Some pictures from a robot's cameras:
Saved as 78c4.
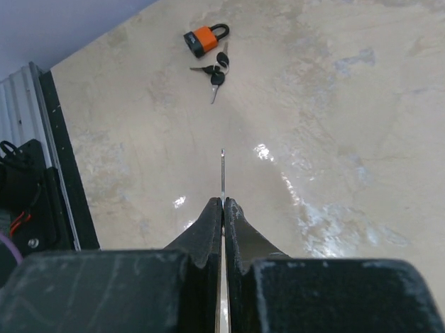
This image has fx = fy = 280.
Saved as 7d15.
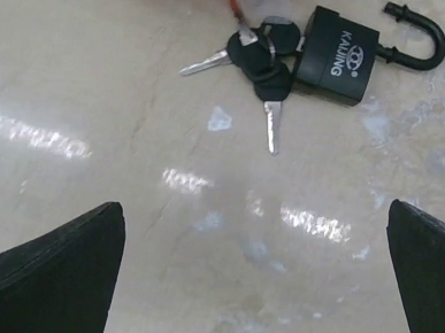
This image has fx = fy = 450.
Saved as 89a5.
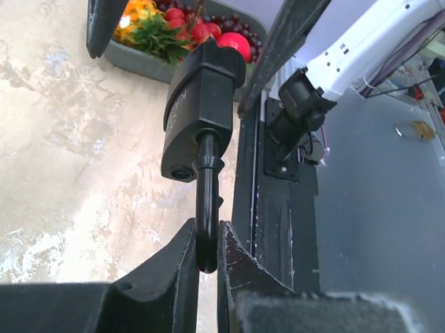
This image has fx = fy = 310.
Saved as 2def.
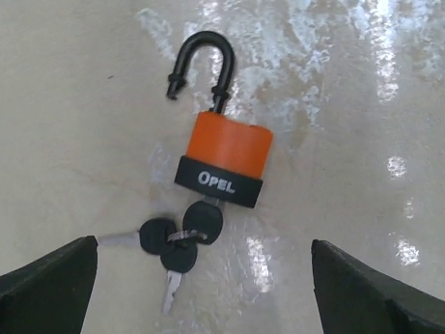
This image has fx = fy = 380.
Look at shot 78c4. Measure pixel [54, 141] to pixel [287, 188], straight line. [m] approx. 0.406 m
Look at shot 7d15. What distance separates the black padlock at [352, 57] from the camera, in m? approx. 0.288 m
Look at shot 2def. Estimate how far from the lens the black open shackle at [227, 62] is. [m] approx. 0.205 m
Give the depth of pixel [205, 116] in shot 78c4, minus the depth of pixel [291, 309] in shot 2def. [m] 0.191 m
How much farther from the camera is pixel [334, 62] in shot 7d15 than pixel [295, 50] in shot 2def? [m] 0.081 m
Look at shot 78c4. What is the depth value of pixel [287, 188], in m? approx. 0.347 m
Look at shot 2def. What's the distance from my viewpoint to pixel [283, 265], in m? approx. 0.224 m
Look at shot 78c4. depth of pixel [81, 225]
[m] approx. 0.409 m
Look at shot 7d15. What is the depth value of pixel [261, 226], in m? approx. 0.309 m
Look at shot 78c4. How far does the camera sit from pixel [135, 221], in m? approx. 0.386 m
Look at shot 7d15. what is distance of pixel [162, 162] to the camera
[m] approx. 0.311 m
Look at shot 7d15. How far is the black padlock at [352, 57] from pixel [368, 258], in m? approx. 0.138 m
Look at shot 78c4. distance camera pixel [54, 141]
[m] approx. 0.488 m
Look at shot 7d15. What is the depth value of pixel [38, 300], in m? approx. 0.095 m
